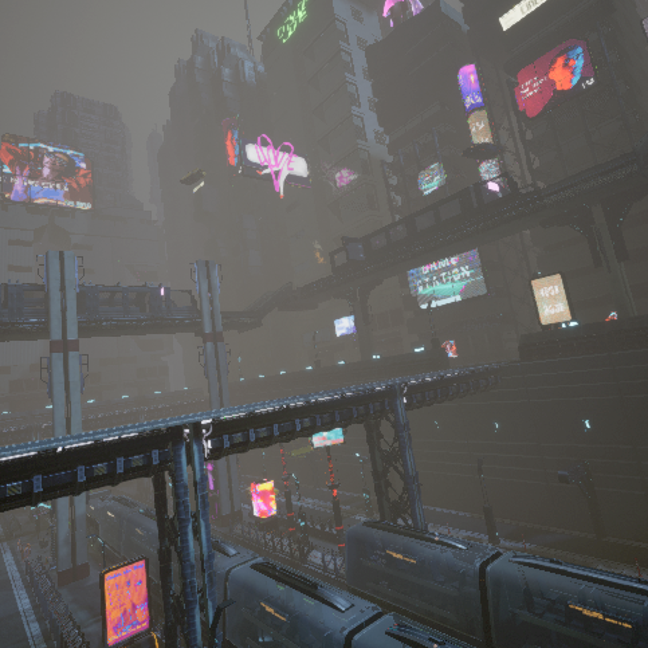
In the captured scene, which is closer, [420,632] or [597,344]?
[420,632]

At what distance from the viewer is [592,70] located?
3729 cm

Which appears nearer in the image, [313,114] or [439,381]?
[439,381]

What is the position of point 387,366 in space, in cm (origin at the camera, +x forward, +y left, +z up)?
(4503, -637, -429)

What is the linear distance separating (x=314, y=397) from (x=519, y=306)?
31730 millimetres

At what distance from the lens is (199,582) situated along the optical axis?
22.8 meters

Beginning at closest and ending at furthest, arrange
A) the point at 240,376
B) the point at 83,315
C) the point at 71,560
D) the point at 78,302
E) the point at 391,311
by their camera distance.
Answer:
the point at 71,560, the point at 83,315, the point at 78,302, the point at 391,311, the point at 240,376

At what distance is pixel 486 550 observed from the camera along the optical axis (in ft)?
101

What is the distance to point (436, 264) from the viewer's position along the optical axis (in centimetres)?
5158

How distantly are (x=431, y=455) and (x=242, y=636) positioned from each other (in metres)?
24.6

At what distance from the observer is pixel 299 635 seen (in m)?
16.7

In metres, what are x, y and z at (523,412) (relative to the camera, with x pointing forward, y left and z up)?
(34.50, -15.32, -6.71)

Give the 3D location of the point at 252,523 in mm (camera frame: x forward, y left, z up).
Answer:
(38938, 6426, -17611)

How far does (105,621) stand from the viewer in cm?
2200

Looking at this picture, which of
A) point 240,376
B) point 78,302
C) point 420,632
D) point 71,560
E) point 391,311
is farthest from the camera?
point 240,376

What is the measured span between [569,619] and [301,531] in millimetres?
23132

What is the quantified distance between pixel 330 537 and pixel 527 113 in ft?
140

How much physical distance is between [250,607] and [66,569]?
75.0 feet

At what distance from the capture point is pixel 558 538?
103ft

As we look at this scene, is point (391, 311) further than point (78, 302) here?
Yes

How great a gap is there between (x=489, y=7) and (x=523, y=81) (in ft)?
38.7

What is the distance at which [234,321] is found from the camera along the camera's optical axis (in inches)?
1916

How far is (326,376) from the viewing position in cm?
5224
